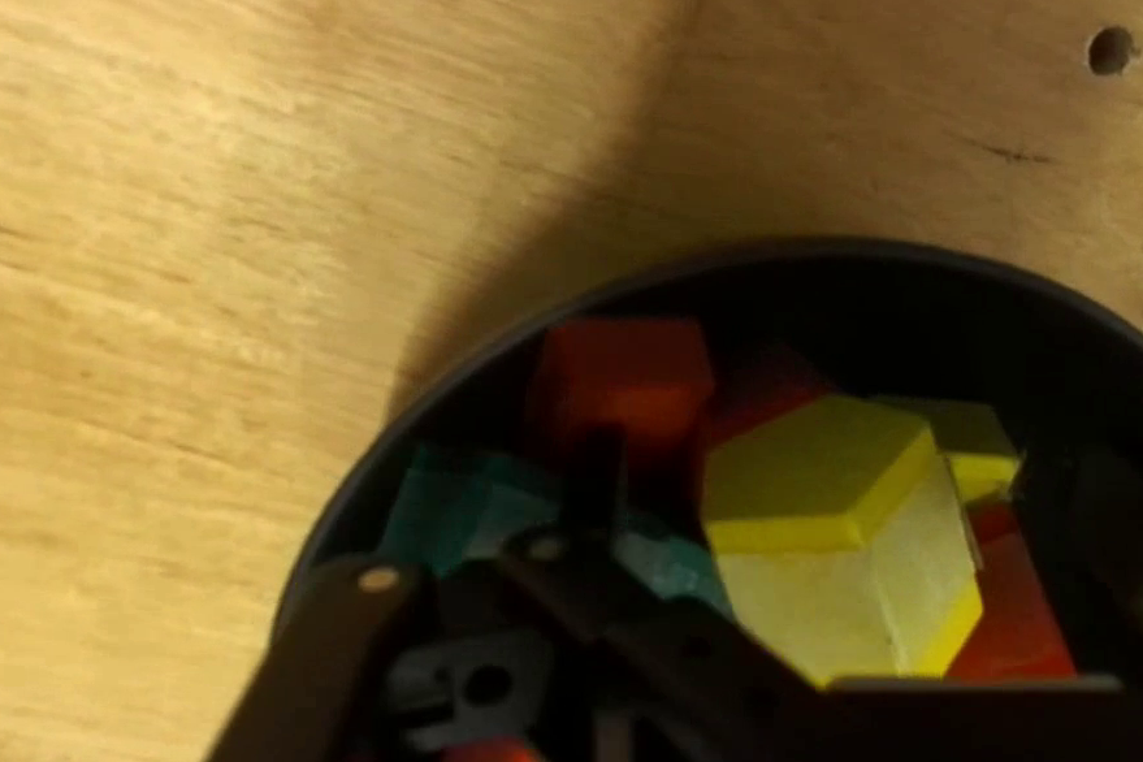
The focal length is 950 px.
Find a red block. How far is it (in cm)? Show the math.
Position in the image: (623, 376)
Endpoints: (528, 396), (708, 399)
Span in pixels = √((708 − 528)² + (399 − 396)²) = 180 px
Real span ≈ 3.3 cm
Depth = focal length × real span ÷ span in pixels = 950 × 3.3 ÷ 180 = 17.4 cm
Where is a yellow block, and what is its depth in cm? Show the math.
Position in the image: (809, 480)
Endpoints: (705, 476), (925, 470)
Span in pixels = √((925 − 705)² + (476 − 470)²) = 220 px
Real span ≈ 3.6 cm
Depth = focal length × real span ÷ span in pixels = 950 × 3.6 ÷ 220 = 15.5 cm
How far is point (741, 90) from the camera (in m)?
0.18
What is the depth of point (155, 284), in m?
0.18
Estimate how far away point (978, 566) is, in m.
0.16
